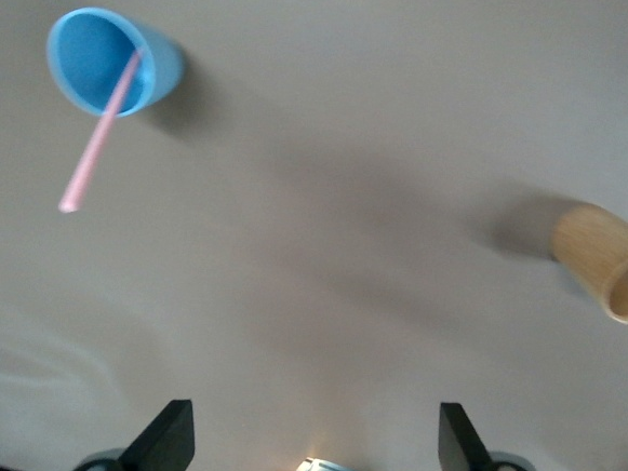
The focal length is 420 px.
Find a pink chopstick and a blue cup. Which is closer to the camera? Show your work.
Pink chopstick: at (76, 191), depth ~ 29.9 cm
Blue cup: at (92, 41), depth ~ 36.7 cm
Depths: 29.9 < 36.7
Answer: pink chopstick
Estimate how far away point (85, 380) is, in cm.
62.0
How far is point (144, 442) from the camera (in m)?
0.119
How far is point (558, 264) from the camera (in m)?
0.528
